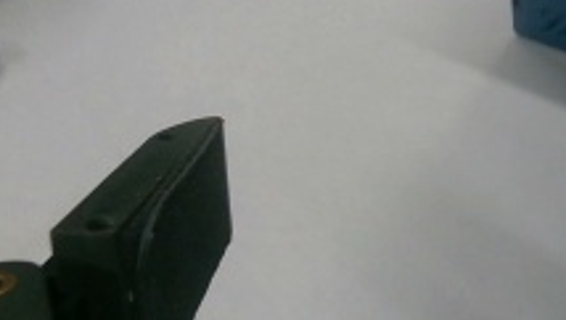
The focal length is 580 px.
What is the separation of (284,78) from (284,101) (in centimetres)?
1.4

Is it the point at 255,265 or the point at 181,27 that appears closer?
the point at 255,265

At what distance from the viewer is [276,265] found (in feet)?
0.656

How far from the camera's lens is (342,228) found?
0.647 feet

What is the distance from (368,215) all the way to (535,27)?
9.4 cm

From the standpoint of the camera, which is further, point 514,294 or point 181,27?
point 181,27

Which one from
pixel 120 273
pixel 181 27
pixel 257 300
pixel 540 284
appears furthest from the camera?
pixel 181 27

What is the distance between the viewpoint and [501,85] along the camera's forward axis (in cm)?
20.3

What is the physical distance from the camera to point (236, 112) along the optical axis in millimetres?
247

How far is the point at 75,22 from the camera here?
1.093ft

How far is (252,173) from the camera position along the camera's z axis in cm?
22.6

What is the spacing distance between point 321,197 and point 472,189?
0.053 m

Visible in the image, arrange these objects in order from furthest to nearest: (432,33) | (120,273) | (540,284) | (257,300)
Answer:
(432,33) > (257,300) > (540,284) > (120,273)

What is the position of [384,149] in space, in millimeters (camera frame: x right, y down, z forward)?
(38, -4, 208)

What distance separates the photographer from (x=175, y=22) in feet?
0.984

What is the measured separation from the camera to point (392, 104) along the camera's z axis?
217mm

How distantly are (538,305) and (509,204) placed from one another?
0.109 ft

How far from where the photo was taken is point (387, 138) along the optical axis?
0.689 feet

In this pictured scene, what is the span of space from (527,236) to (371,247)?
0.164 feet

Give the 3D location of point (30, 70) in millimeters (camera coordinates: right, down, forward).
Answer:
(-130, -48, 322)

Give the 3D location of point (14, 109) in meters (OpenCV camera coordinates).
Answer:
(-0.130, -0.026, 0.306)

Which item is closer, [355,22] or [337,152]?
[337,152]

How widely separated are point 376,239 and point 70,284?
0.131 metres
